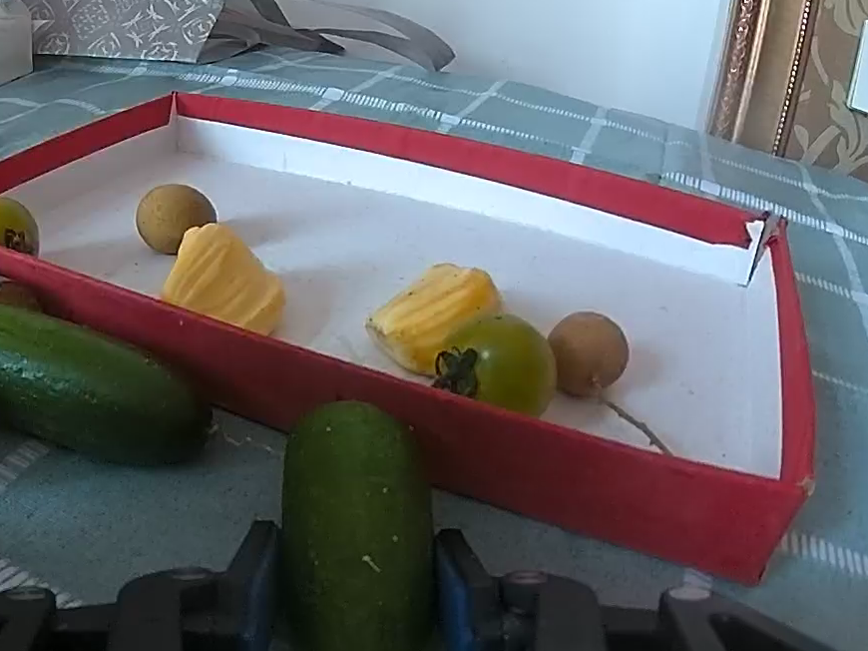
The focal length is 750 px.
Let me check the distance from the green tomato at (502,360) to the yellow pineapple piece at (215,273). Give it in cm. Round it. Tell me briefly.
9 centimetres

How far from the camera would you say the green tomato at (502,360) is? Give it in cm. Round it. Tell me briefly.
Around 20 centimetres.

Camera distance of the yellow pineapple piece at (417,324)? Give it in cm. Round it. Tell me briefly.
Close to 22 centimetres.

